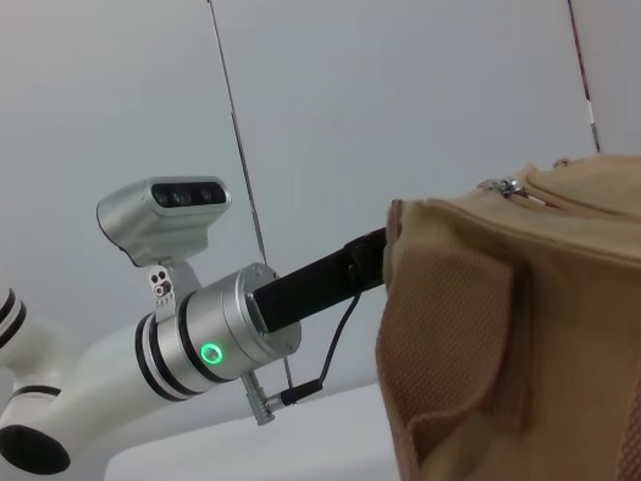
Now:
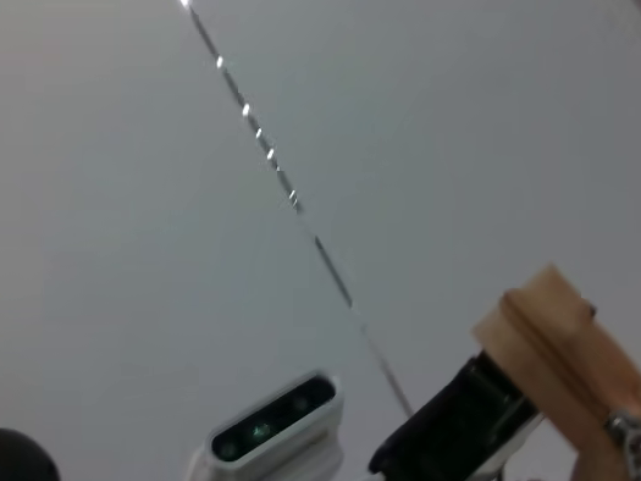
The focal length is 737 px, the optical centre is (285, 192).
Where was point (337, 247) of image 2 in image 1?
[236, 83]
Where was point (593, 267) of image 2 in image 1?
[443, 172]
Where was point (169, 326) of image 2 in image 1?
[53, 102]
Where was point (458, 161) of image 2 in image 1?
[365, 44]
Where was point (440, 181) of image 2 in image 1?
[344, 56]
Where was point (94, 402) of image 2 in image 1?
out of view
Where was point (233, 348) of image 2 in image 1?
[110, 142]
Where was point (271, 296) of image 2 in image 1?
[161, 107]
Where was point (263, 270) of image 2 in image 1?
[160, 81]
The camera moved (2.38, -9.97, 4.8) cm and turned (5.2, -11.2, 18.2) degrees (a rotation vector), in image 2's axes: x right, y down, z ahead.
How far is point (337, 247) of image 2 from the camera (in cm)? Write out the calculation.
Match in image 1: (236, 83)
Lens distortion: small
With the camera's turn undone = (236, 83) rotated by (-5.2, 11.2, -18.2) degrees = (357, 147)
Disparity in y = 147 − 247 = -100 px
Pixels from centre = 147 − 192 = -45 px
Depth = (focal length × move down − pixels from centre × move ahead) / disparity = (737 × (-9.97) − (-45) × 4.8) / (-100) = (-7347.89 − (-216)) / (-100) = -7131.89 / (-100) = 71.3 cm
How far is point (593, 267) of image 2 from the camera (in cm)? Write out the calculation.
Match in image 1: (443, 172)
Lens distortion: small
With the camera's turn undone = (443, 172) rotated by (-5.2, 11.2, -18.2) degrees = (595, 164)
Disparity in y = 164 − 267 = -103 px
Pixels from centre = 164 − 192 = -28 px
Depth = (focal length × move down − pixels from centre × move ahead) / disparity = (737 × (-9.97) − (-28) × 4.8) / (-103) = (-7347.89 − (-134.4)) / (-103) = -7213.49 / (-103) = 70.0 cm
